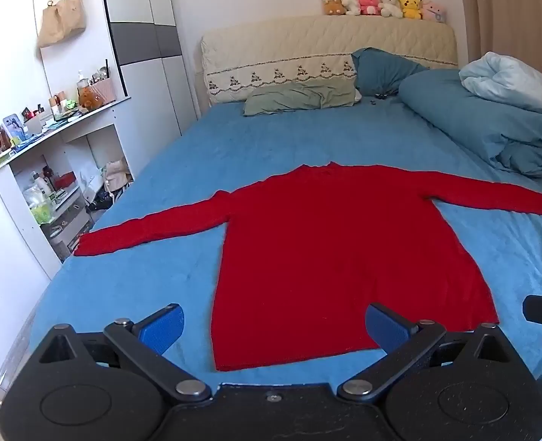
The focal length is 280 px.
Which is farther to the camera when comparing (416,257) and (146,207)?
(146,207)

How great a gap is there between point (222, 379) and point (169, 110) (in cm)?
158.0

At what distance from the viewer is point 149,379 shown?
6.0 centimetres

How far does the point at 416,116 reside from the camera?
107.6cm

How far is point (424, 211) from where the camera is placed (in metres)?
0.53

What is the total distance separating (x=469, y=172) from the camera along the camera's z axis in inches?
24.85

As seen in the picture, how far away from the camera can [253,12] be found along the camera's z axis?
1504 millimetres

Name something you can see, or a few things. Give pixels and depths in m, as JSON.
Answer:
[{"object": "red long-sleeved sweater", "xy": [326, 252], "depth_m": 0.474}, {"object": "green pillow", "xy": [299, 98], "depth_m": 1.385}, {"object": "blue bed sheet", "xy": [163, 190], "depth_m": 0.797}]

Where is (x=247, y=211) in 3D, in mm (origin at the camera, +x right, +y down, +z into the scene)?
(-52, -21, 628)

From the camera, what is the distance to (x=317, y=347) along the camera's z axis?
328mm

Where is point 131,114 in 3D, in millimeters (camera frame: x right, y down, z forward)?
(-641, -495, 1117)

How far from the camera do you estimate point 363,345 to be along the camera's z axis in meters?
0.32

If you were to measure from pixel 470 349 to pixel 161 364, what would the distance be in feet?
0.30

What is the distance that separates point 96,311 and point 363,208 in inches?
22.35

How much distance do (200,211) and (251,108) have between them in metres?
0.97

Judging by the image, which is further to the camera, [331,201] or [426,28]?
[426,28]

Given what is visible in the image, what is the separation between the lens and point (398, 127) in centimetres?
97.9

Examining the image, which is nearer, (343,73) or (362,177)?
(362,177)
